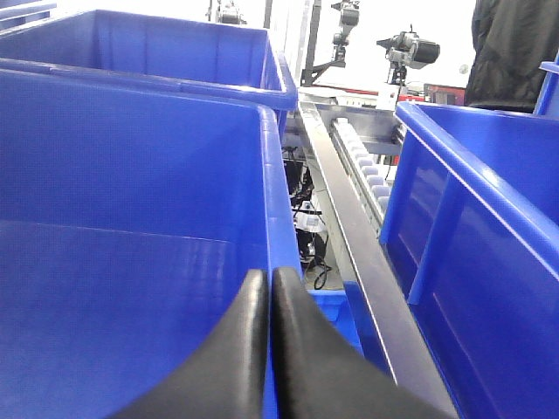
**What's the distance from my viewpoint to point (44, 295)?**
37.2 cm

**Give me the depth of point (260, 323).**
9.1 cm

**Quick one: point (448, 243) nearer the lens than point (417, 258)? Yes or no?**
Yes

